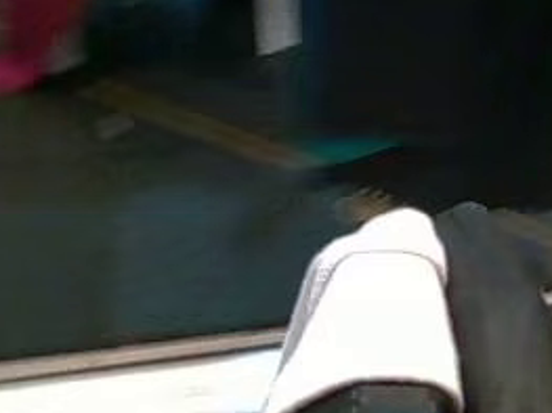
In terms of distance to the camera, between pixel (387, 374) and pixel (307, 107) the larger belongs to pixel (307, 107).
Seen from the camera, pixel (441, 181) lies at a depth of 52.7 centimeters.
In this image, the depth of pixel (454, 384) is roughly 7.2 centimeters.
